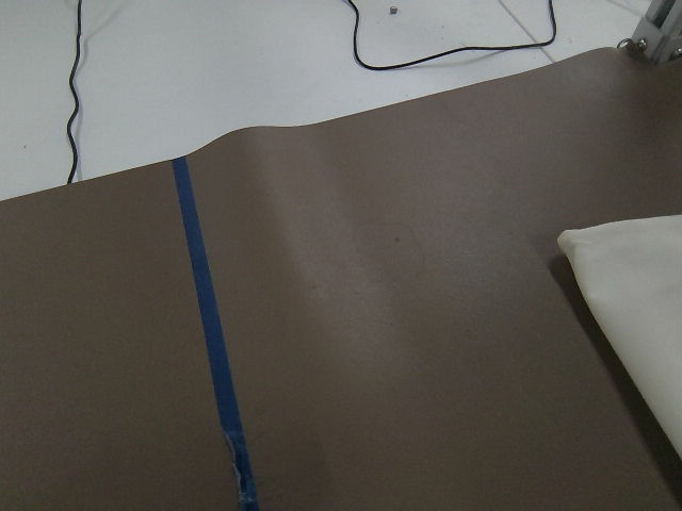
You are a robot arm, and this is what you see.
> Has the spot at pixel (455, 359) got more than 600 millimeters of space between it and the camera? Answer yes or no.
No
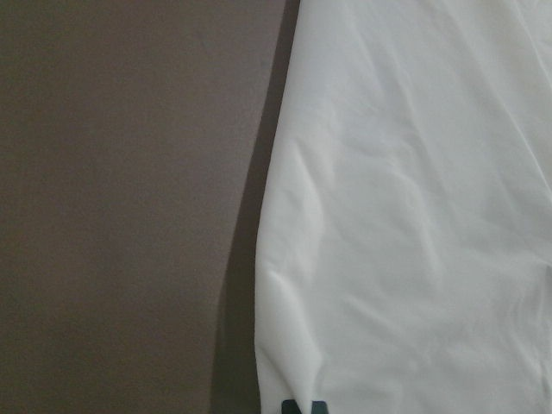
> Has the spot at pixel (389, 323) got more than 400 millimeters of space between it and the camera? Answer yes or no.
No
